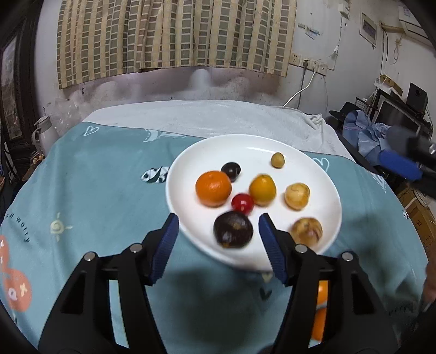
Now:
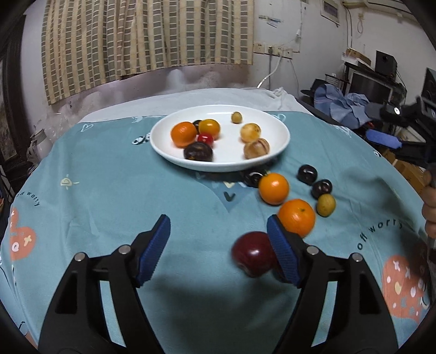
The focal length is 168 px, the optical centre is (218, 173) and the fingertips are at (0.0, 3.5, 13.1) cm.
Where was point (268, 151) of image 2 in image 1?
[320, 237]
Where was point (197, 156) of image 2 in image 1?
[233, 243]
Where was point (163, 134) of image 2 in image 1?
[183, 177]
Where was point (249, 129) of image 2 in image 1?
[299, 193]
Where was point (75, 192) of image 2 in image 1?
[69, 244]
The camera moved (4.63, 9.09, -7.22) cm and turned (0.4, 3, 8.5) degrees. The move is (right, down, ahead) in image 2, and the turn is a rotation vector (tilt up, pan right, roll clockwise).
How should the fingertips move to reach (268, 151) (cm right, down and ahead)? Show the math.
In image 1: (320, 237)
Lens distortion: too large to triangulate
Depth ≈ 23.5 cm
Right of the camera ≈ 7.3 cm
Down from the camera ≈ -3.1 cm
Offset = (right, down, depth) − fingertips = (7.3, -3.1, 23.5) − (0.0, 3.5, 13.1) = (7.3, -6.6, 10.4) cm
Between the fingers? no
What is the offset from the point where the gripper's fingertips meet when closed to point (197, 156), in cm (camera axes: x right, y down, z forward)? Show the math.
In image 1: (233, 243)
Lens distortion: small
Without the rotation = (233, 243) rotated by (-0.4, -3, -8.5) degrees = (234, 242)
Parallax in y = 242 − 156 = 86 px
Pixels from centre = 242 − 173 = 69 px
Depth = (focal length × move down − pixels from centre × move ahead) / parallax = (168 × 9.09 − 69 × (-7.22)) / 86 = (1527.12 − (-498.18)) / 86 = 2025.3 / 86 = 23.6 cm
Right of the camera ≈ -2.8 cm
Down from the camera ≈ -2.3 cm
Offset = (right, down, depth) − fingertips = (-2.8, -2.3, 23.6) − (0.0, 3.5, 13.1) = (-2.8, -5.8, 10.5) cm
Between the fingers? no
